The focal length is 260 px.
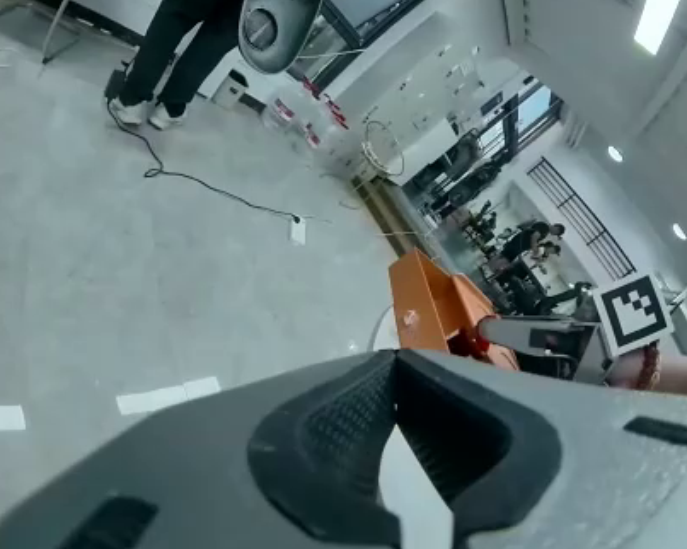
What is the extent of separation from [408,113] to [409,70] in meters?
0.493

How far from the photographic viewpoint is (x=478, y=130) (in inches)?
156.03

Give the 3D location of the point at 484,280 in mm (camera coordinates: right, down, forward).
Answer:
(2452, 172, 4107)

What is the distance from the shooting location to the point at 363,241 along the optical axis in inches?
85.31

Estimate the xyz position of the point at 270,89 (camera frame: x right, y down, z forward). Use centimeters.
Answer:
(-69.9, -156.3, 188.0)

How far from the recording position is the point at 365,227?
2354mm

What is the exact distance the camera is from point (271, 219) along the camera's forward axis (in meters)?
1.405

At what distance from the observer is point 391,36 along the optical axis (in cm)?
184.0

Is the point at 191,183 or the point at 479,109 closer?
the point at 191,183

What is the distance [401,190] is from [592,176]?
580.9 cm

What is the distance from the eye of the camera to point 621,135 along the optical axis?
59.70 inches

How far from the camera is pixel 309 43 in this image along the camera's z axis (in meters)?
1.836

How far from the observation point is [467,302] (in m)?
0.383

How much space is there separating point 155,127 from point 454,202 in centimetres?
399.2

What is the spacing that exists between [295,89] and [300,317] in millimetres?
1915

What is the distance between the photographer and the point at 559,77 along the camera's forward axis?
1826 mm

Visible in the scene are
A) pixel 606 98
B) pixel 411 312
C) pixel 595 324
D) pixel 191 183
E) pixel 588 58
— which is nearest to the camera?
pixel 595 324

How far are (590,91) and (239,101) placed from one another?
3.789m

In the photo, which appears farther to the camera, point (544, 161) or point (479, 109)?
point (544, 161)

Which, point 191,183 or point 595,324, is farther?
point 191,183

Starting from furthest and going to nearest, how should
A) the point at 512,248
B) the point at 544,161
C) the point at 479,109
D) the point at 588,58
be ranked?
the point at 544,161 → the point at 512,248 → the point at 479,109 → the point at 588,58

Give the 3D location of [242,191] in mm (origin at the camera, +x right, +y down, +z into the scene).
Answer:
(-561, -434, 1344)

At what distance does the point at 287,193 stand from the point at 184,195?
74.8 centimetres
